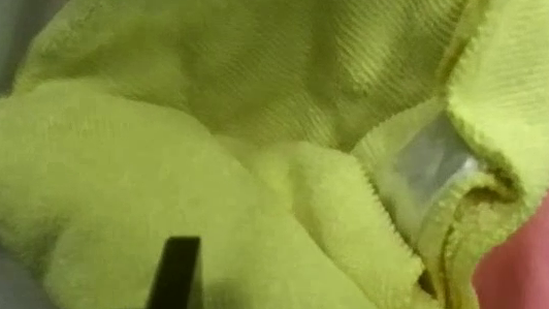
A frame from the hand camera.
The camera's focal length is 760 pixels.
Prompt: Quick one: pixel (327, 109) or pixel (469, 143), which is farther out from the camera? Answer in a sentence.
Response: Pixel (327, 109) sits farther back.

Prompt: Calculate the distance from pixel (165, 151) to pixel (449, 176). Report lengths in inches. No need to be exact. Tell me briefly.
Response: About 3 inches.

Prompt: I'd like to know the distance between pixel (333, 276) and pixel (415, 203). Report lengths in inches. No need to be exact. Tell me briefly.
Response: About 1 inch, straight-line.

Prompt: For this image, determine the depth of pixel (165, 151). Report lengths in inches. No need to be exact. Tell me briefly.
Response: Maybe 7 inches.

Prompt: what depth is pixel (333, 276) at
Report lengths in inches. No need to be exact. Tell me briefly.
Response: Somewhere near 7 inches.

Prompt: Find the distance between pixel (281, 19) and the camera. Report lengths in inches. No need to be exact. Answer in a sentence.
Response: The camera is 7 inches from pixel (281, 19).

